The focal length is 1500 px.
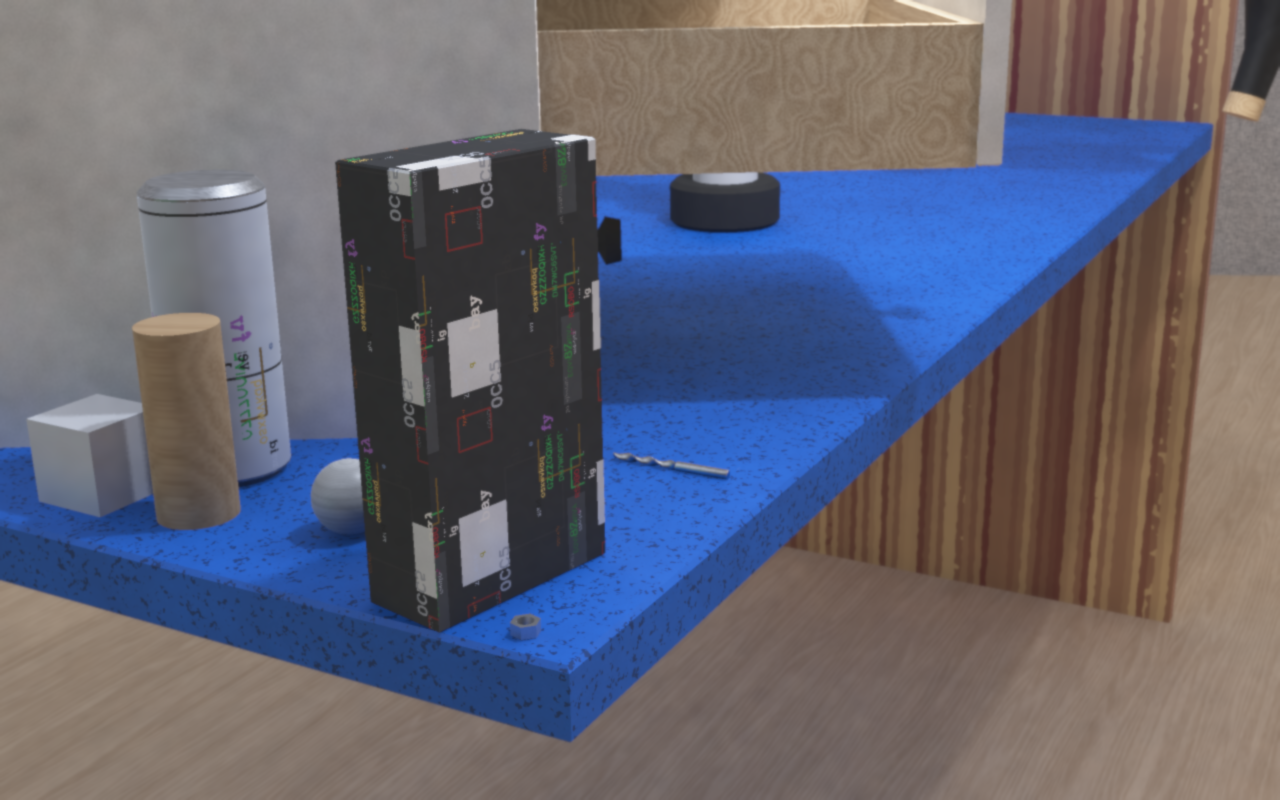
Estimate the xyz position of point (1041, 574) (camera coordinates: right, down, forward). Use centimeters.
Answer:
(50.7, 22.0, 188.8)

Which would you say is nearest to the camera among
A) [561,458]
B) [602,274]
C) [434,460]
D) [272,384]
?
[434,460]

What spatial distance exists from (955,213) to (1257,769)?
0.720m

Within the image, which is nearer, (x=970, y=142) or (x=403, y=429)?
(x=403, y=429)

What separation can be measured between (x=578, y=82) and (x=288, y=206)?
0.146 metres

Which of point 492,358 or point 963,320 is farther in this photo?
point 963,320

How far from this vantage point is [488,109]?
0.675 m

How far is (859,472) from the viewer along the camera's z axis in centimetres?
74.2

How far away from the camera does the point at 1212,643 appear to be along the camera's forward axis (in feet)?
5.827

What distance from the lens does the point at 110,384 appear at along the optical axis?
70.9cm

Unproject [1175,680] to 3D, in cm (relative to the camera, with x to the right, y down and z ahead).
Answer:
(60.7, 31.8, 169.5)

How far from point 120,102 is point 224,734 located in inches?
42.98

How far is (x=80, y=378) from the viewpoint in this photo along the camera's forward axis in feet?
2.321

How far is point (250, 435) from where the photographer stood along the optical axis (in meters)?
0.655

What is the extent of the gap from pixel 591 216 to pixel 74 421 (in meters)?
0.252

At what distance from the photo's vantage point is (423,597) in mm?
529

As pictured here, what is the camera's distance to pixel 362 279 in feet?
1.659
